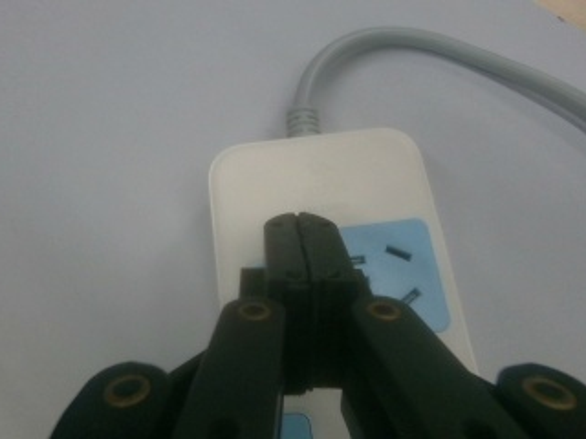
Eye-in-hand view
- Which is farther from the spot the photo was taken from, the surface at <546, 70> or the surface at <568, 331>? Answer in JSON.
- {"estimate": "surface at <546, 70>"}
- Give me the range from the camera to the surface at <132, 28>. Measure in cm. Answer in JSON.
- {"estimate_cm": 17.7}
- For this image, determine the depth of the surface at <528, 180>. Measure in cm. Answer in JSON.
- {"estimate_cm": 16.8}
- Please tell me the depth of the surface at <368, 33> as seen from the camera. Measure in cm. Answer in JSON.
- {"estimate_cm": 17.4}
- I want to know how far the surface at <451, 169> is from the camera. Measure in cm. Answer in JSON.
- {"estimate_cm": 16.7}
